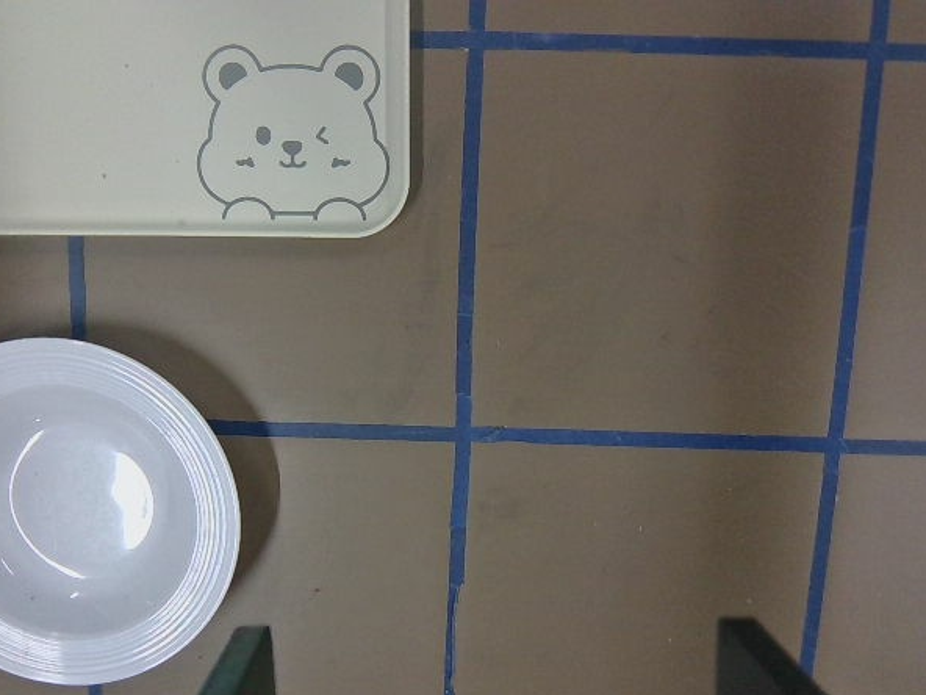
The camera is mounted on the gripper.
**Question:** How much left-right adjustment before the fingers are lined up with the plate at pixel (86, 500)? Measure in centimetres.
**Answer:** Left by 24.3 cm

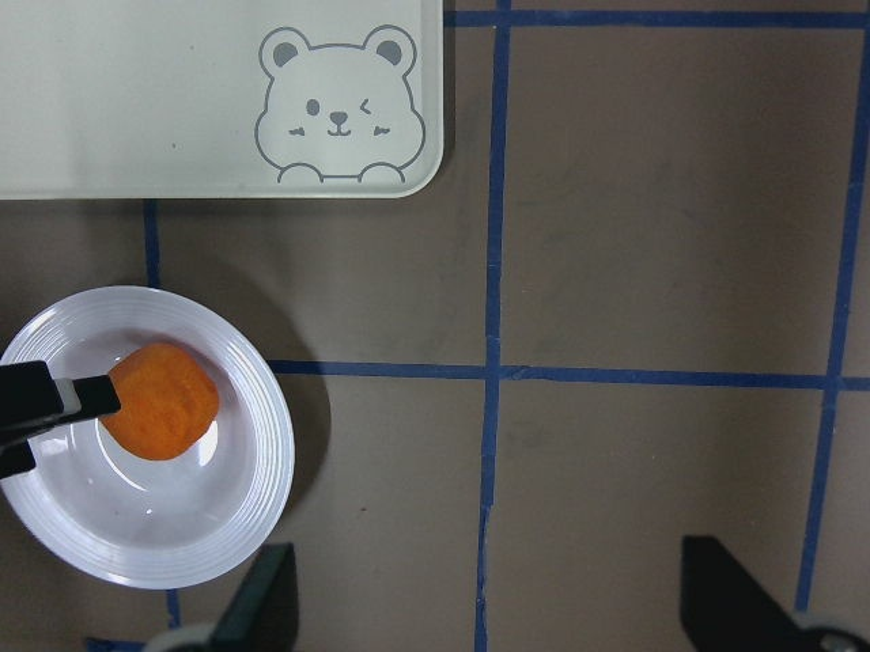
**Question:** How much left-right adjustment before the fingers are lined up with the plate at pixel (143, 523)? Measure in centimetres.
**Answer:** Left by 23.6 cm

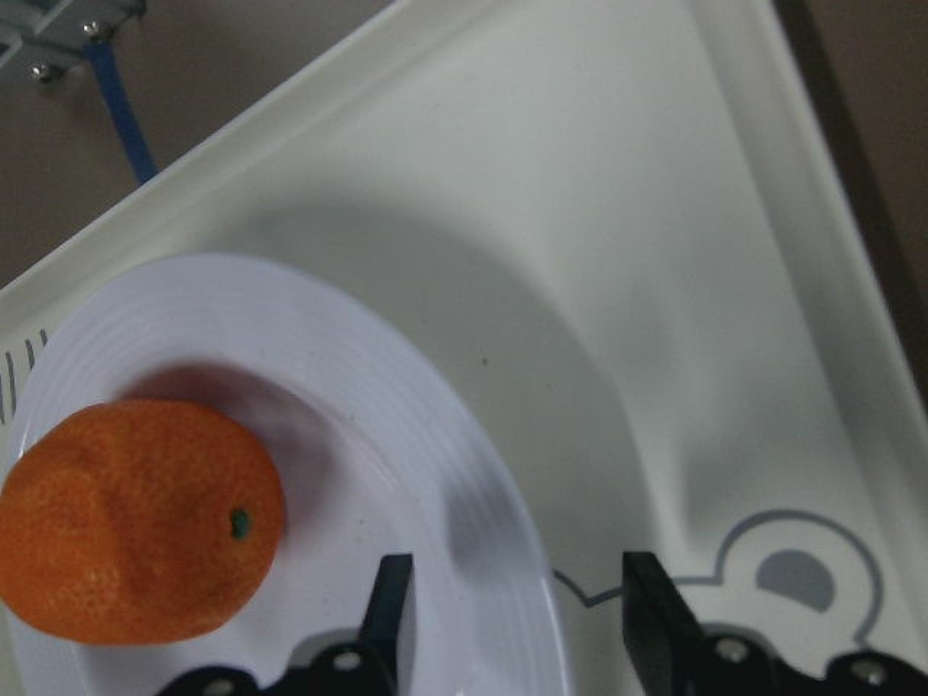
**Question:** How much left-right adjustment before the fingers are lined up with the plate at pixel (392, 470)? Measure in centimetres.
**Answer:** Left by 3.5 cm

